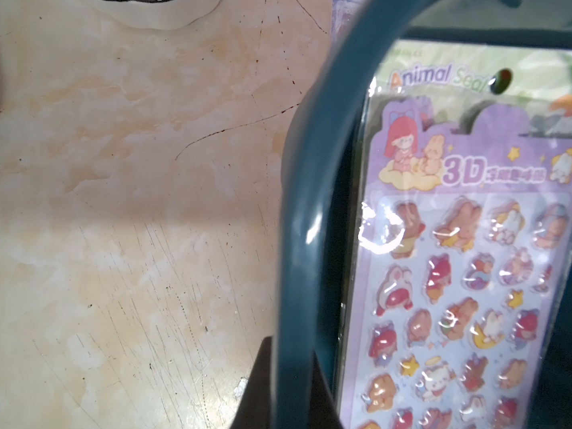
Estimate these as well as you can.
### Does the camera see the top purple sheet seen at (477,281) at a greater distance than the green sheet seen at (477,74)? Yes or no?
Yes

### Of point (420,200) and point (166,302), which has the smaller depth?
Point (420,200)

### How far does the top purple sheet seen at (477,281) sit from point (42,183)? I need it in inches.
Around 9.7 inches

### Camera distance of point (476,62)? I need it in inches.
Around 3.5 inches

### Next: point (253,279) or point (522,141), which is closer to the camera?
Point (522,141)

